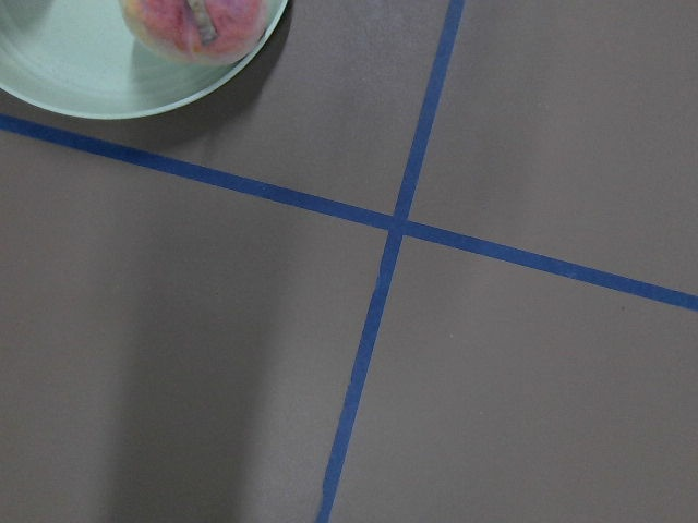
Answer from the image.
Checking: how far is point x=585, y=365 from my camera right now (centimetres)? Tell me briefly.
Looks like 34.8cm.
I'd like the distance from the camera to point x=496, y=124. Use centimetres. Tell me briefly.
Approximately 34.5cm.
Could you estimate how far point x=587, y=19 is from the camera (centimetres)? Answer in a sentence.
It's about 34.9cm away.
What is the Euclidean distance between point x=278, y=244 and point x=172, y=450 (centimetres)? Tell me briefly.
approx 15.3cm
